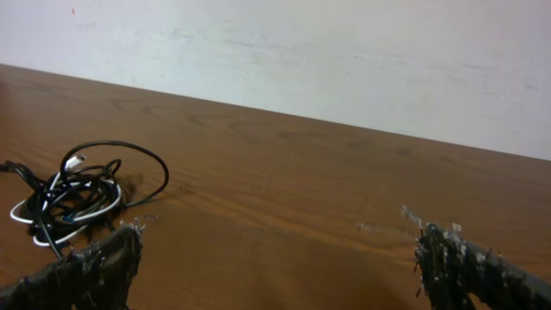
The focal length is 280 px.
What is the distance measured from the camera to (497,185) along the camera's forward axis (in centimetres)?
43.9

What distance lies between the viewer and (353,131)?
578 mm

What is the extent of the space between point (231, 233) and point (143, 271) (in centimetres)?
9.6

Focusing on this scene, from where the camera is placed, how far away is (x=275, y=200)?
377 mm

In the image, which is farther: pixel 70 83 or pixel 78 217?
pixel 70 83

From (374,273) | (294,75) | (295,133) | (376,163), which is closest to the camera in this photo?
(374,273)

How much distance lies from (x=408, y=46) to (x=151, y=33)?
0.54m

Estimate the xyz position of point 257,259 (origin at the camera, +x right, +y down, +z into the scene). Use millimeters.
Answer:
(-16, 111, 293)

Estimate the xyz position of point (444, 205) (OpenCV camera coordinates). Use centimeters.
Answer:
(24.1, 7.2, 38.8)

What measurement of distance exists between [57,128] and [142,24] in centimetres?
29.2

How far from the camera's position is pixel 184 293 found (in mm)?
257

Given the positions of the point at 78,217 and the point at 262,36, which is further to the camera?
the point at 262,36

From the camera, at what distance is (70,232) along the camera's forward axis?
11.38 inches

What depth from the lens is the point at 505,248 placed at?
1.076ft

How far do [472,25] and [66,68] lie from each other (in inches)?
36.99

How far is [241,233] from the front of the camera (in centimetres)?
32.2

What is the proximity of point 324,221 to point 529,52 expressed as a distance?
1.538 feet

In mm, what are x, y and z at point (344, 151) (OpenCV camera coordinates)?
(130, -4, 503)

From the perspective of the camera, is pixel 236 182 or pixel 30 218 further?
pixel 236 182

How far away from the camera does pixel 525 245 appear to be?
13.09 inches

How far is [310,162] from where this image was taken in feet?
1.52

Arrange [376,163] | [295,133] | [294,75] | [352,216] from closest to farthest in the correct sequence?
[352,216] → [376,163] → [295,133] → [294,75]

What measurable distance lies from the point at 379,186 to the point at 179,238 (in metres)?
0.29
